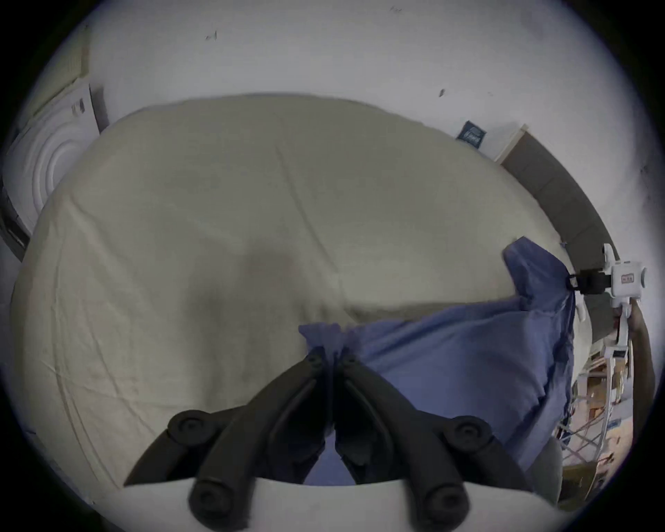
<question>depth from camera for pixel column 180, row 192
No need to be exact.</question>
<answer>It's 20cm away.</answer>
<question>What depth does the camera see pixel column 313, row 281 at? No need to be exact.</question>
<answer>It's 19cm away.</answer>
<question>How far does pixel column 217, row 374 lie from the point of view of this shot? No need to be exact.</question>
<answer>The depth is 13cm.</answer>
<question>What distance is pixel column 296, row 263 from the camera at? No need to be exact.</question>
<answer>Its depth is about 20cm.</answer>
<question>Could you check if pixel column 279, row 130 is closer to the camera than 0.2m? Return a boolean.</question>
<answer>False</answer>
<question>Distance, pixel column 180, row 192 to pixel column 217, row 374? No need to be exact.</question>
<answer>I'd say 23cm.</answer>
